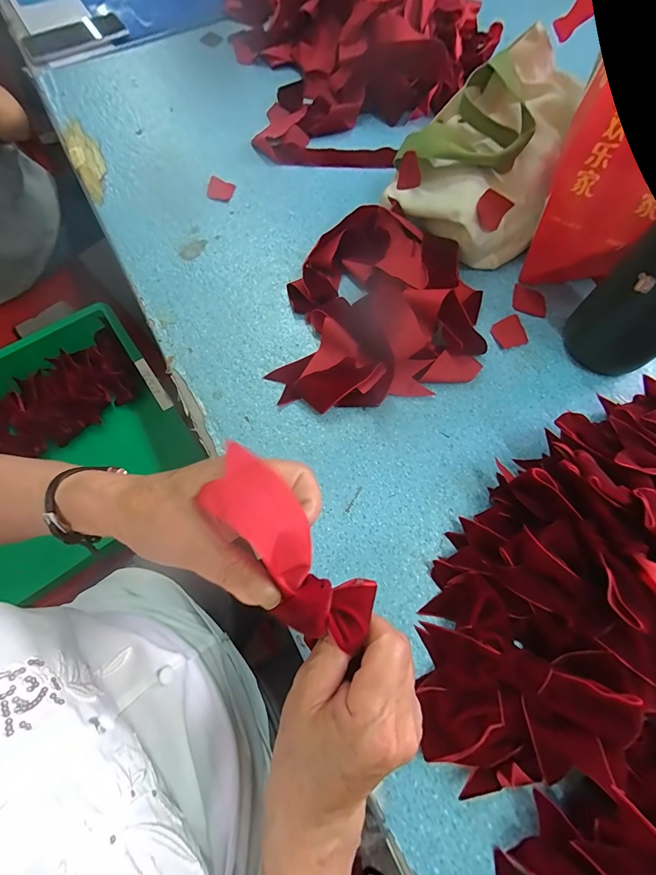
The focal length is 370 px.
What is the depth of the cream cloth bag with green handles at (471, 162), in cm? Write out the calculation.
Endpoints: (427, 231), (579, 81)
Real span ≈ 23.7 cm
Span in the image = √((579 - 427)² + (231 - 81)²) = 214 px
Depth = focal length × real span / span in the image = 370 × 23.7 / 214 = 41.0 cm
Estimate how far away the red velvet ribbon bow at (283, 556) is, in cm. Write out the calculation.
Endpoints: (207, 483), (360, 655)
Real span ≈ 12.0 cm
Span in the image = √((360 - 207)² + (655 - 483)²) = 230 px
Depth = focal length × real span / span in the image = 370 × 12.0 / 230 = 19.3 cm
